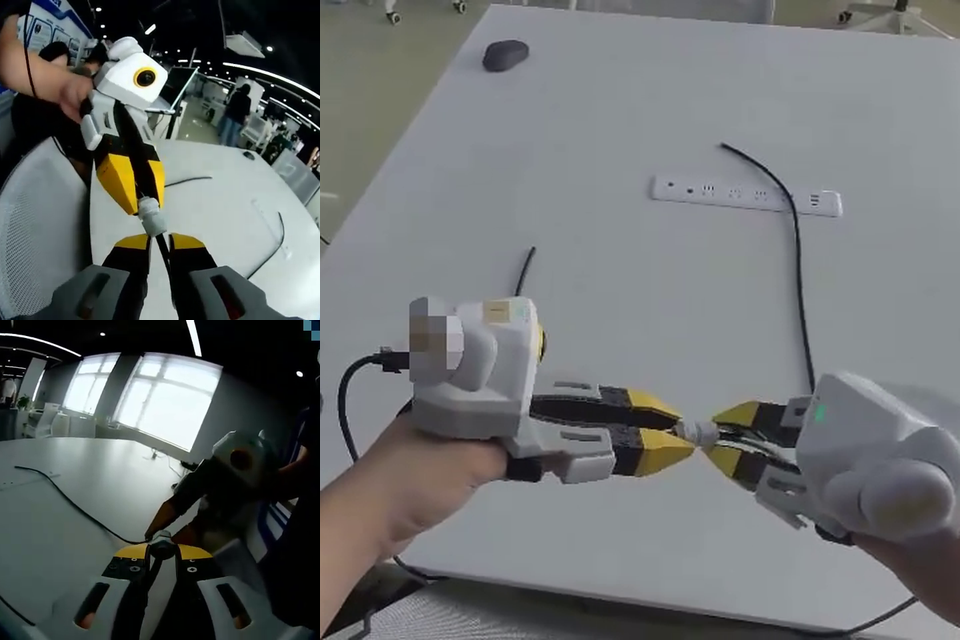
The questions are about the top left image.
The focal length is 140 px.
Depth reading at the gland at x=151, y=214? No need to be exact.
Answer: 0.11 meters
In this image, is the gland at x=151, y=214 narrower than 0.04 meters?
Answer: yep
